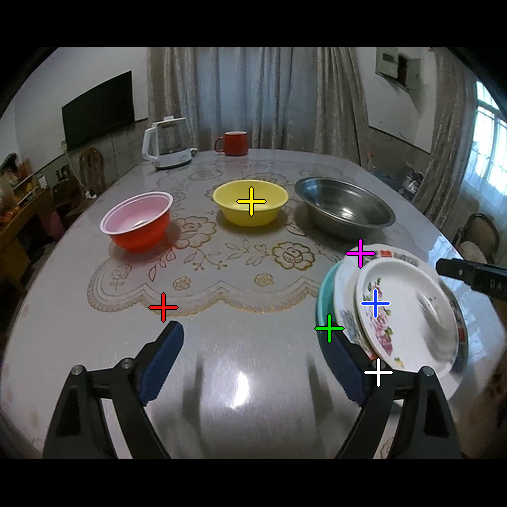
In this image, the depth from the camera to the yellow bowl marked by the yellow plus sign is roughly 33.5 cm.
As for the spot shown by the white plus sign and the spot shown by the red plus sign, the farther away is the spot shown by the red plus sign.
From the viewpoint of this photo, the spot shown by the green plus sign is 10.0 cm away.
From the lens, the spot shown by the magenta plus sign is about 19.7 cm away.
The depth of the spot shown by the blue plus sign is 17.2 cm.
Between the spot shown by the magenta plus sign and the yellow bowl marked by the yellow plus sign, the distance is 21.2 cm.
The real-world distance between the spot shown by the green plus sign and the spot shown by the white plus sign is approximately 4.1 cm.
